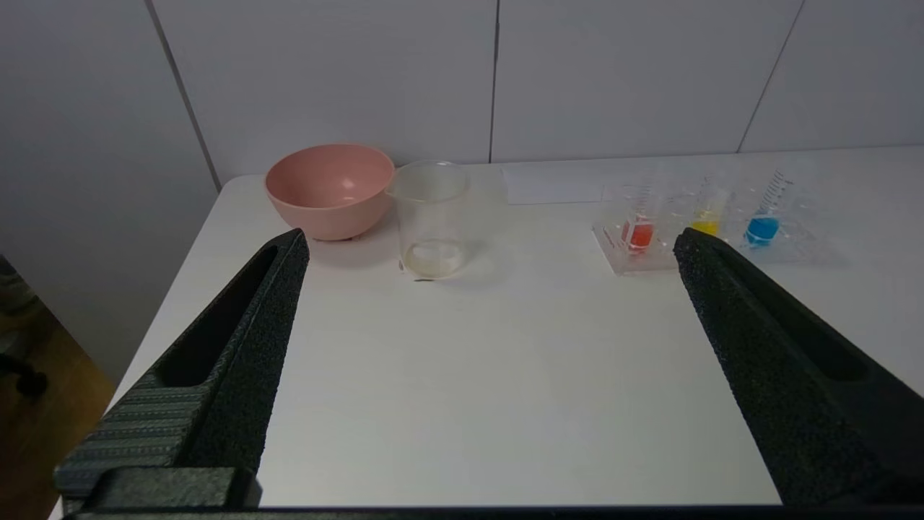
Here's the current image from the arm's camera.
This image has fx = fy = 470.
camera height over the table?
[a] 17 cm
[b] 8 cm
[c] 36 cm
c
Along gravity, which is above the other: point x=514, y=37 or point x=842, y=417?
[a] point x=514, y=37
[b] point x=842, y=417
b
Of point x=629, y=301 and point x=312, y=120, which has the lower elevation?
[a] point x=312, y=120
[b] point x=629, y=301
b
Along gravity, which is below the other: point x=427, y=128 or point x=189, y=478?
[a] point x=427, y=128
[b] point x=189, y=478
a
